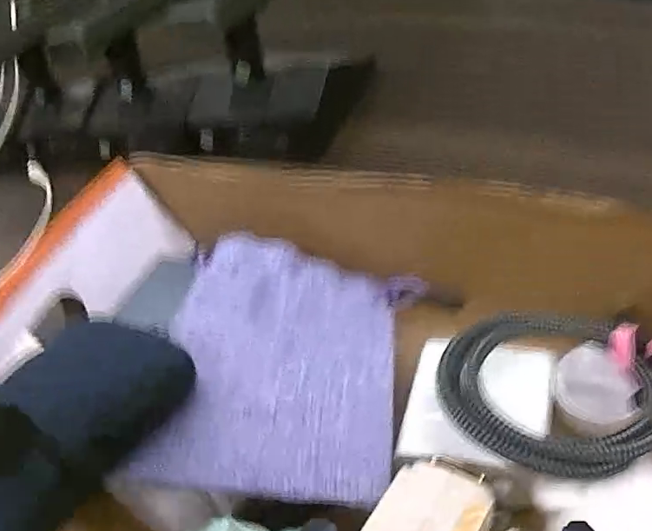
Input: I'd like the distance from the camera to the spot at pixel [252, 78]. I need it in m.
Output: 0.417
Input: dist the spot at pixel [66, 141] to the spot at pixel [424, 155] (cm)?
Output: 29.3
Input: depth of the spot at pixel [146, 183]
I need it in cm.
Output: 35.1
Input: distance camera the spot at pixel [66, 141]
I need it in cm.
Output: 49.9
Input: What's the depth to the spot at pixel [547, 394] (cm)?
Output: 22.8
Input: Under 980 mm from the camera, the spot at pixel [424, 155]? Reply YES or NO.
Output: YES
